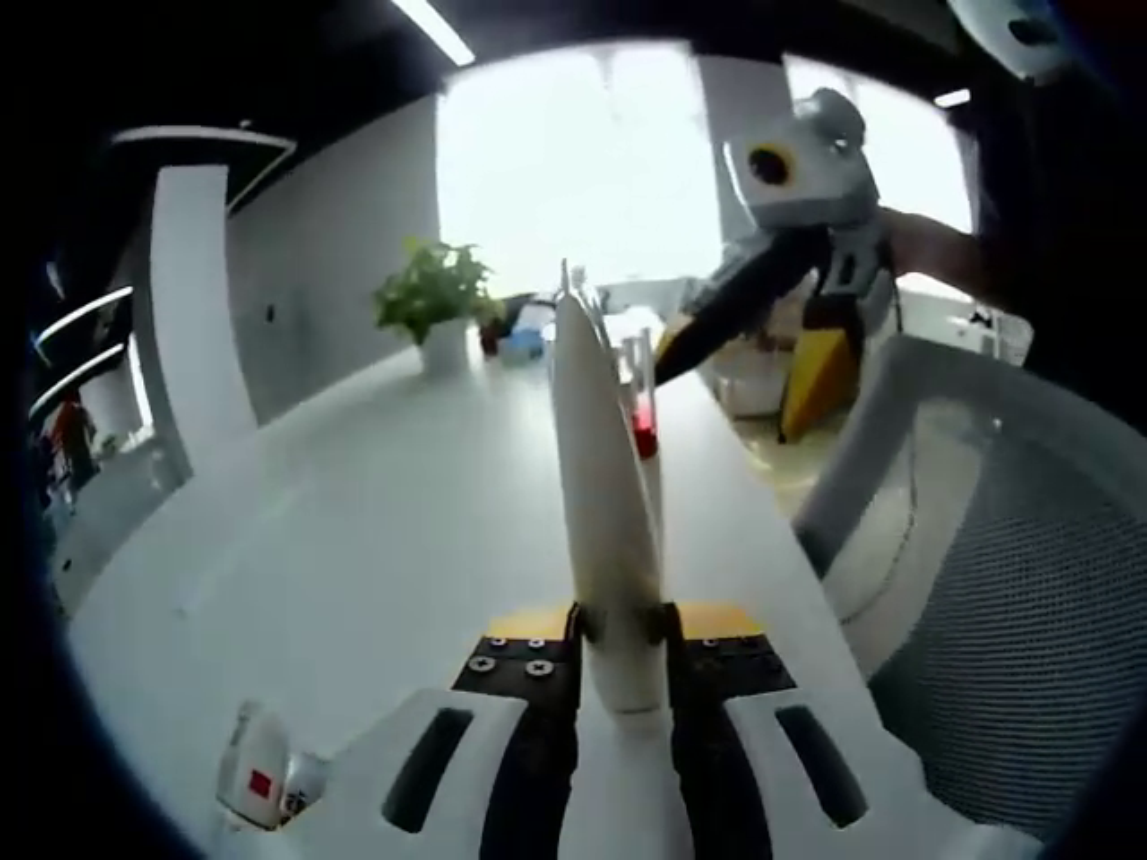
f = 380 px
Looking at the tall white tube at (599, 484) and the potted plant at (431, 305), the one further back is the potted plant.
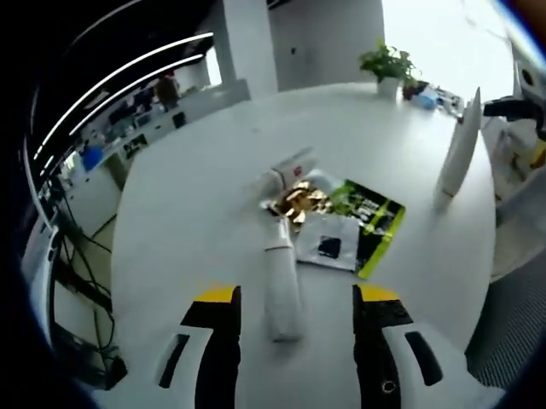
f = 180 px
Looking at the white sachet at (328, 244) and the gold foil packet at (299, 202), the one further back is the gold foil packet.
